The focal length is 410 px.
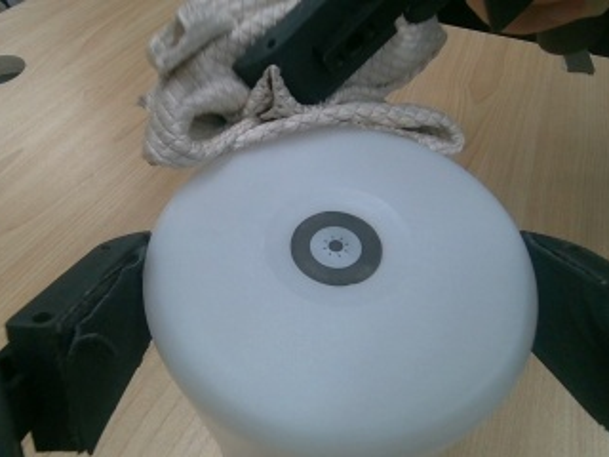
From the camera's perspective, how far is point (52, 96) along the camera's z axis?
12.37 inches

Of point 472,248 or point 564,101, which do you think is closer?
point 472,248

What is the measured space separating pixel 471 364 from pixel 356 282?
2.2 centimetres

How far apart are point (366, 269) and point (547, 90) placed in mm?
345

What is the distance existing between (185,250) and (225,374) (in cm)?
2.5

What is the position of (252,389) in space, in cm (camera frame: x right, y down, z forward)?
(-0.8, 2.4, 6.1)

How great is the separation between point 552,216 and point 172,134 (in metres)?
0.24

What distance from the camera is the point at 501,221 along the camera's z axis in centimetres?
8.2

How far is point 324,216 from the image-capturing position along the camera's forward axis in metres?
0.08

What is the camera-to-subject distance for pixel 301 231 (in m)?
0.08

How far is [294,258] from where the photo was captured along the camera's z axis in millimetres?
77

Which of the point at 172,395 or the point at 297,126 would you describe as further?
the point at 172,395

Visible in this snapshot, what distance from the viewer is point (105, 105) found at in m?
0.31

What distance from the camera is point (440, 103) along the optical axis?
0.32 m

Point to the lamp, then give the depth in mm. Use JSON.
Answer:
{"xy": [341, 296], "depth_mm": 71}

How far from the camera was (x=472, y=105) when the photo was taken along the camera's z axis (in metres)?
0.32

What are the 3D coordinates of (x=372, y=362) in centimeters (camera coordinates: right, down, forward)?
(1.0, 2.0, 6.3)

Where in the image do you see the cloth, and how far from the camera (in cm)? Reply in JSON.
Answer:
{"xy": [208, 109], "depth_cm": 10.6}
